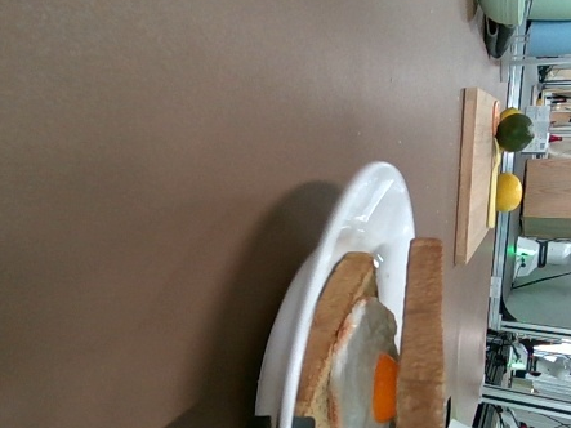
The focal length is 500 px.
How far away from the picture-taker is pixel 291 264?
0.229m

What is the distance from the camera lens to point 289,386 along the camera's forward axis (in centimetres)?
14.6

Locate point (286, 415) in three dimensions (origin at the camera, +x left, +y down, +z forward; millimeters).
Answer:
(0, 60, 143)

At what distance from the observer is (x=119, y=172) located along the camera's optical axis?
0.135 m

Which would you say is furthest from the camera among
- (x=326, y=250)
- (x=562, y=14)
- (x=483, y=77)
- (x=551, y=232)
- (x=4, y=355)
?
(x=551, y=232)

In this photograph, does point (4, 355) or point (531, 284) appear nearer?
point (4, 355)

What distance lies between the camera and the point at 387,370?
183 millimetres

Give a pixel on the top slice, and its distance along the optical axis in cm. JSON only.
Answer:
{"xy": [423, 355], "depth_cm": 17.5}

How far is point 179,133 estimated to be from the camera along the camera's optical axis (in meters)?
0.157

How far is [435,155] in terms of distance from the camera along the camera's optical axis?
50.3 centimetres

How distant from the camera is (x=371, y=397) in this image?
0.590 feet

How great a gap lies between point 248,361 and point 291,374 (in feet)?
0.180

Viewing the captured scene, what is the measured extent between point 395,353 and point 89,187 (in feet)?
0.425

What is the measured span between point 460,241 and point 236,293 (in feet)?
1.839

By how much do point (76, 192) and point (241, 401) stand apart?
0.111 metres

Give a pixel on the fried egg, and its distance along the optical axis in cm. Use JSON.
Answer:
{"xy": [361, 374], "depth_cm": 18.0}

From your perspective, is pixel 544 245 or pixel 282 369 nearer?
pixel 282 369

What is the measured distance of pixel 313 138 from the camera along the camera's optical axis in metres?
0.242

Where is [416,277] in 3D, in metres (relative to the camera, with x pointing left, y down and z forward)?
(-0.056, 0.027, 0.209)
